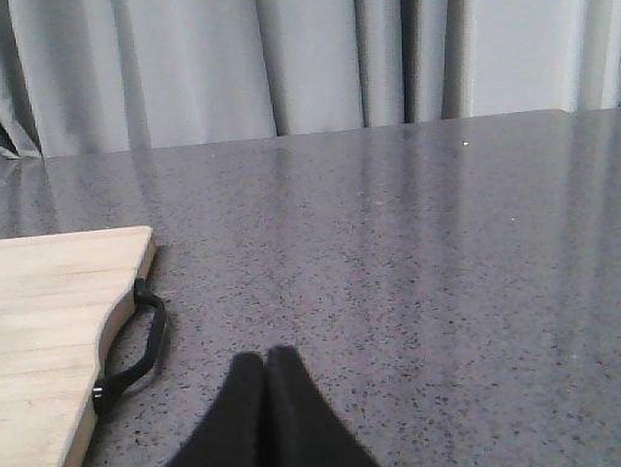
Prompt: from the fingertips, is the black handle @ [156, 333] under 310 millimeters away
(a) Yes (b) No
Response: a

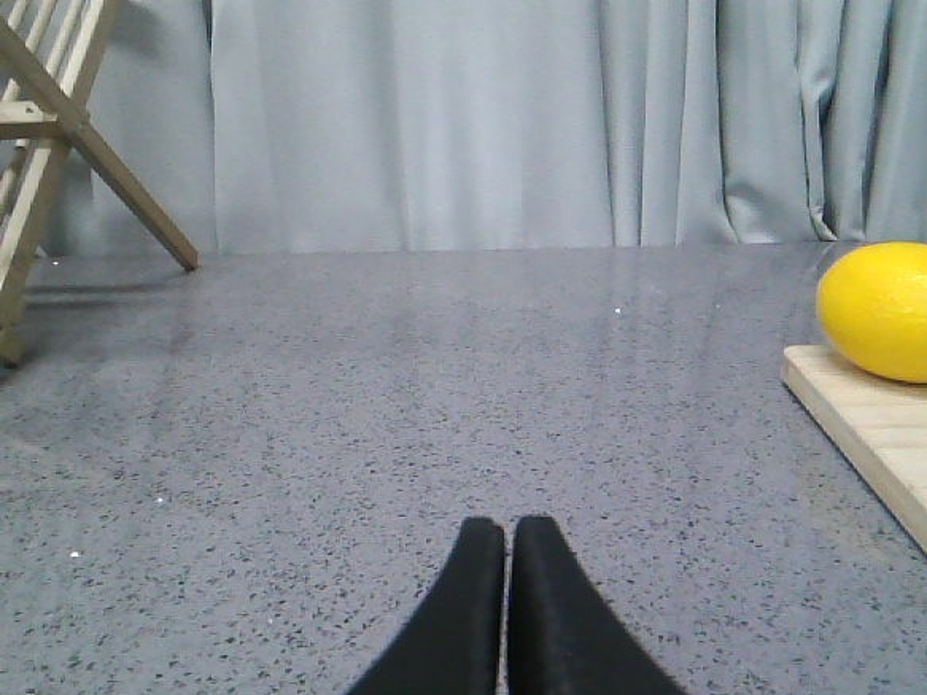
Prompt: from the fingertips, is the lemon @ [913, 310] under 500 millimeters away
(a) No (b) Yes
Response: b

